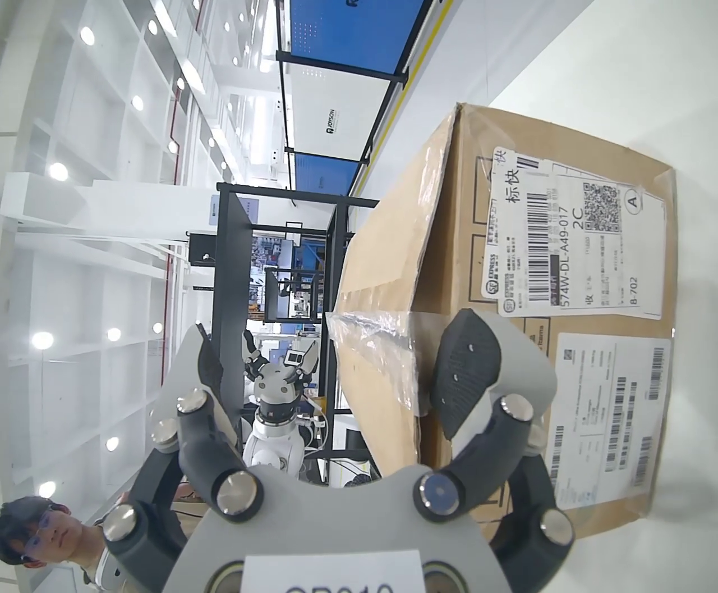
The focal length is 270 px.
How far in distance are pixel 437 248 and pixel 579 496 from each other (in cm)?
16.5

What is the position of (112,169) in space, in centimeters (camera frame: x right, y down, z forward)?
(-349.4, -183.4, 368.9)

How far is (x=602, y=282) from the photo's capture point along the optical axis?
0.15 m

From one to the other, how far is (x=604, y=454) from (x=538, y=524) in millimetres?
144

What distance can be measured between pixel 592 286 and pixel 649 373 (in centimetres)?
7.2

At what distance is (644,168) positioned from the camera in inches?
5.91

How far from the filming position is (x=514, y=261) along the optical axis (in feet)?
0.45

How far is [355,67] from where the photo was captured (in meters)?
2.21

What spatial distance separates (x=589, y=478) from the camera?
0.15 metres

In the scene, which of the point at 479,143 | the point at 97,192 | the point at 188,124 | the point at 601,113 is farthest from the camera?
the point at 188,124

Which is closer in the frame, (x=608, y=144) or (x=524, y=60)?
(x=608, y=144)

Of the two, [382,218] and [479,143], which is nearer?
[479,143]

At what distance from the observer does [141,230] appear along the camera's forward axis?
3.92m

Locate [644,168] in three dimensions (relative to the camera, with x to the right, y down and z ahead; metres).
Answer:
(0.176, -0.078, 0.150)

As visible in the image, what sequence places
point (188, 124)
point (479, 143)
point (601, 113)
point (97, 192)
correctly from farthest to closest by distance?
point (188, 124), point (97, 192), point (601, 113), point (479, 143)

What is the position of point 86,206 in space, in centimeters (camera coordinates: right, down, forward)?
(-386.2, -130.2, 367.5)

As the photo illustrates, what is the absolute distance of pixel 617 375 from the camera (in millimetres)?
151

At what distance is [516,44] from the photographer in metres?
1.09

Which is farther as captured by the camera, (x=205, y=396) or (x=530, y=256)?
(x=530, y=256)

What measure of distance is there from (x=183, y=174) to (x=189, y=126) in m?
0.93

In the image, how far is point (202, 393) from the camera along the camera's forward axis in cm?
7.6

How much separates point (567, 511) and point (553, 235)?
0.16 metres

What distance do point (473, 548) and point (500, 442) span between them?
21 mm
